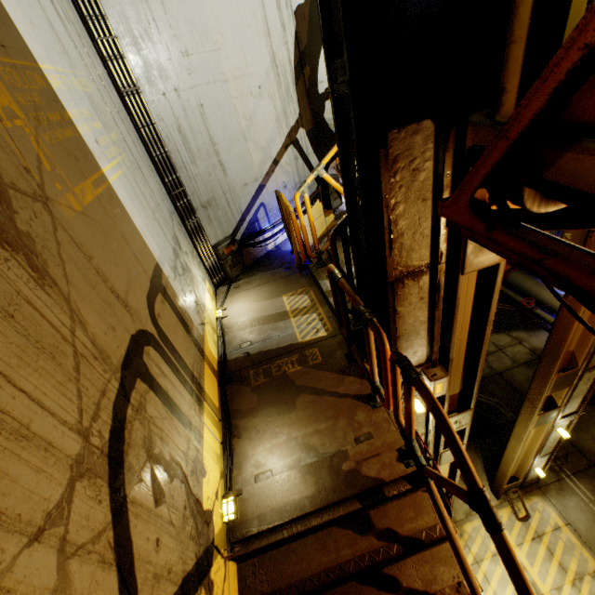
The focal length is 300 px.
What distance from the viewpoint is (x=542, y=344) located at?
10.1 m

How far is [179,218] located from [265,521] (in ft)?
15.2

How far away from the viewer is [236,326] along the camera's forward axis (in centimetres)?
505

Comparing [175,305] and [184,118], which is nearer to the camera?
[175,305]

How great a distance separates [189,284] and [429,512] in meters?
3.92

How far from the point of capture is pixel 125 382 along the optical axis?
204cm

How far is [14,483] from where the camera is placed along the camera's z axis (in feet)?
3.71

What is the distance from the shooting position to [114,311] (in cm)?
221

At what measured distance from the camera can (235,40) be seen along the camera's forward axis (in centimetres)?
517

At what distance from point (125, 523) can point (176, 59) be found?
19.0ft

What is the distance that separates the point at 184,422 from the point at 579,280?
9.52 ft

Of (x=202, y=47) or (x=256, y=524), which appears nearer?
(x=256, y=524)

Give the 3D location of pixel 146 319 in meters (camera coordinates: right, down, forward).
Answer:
(-1.35, 0.20, 2.67)

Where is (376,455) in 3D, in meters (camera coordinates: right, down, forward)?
(0.78, 1.56, 2.95)

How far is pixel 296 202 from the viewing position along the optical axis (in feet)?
15.5

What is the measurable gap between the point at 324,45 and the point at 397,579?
4.21 m

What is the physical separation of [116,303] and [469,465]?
259cm

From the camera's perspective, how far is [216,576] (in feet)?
7.68

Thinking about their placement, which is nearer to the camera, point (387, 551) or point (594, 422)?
point (387, 551)

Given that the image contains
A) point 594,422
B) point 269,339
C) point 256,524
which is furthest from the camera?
point 594,422

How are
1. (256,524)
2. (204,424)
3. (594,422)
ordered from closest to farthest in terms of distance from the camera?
(256,524) → (204,424) → (594,422)

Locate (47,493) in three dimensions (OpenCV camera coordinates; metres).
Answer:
(-1.05, 0.82, 1.25)

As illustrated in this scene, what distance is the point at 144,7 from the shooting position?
4125mm
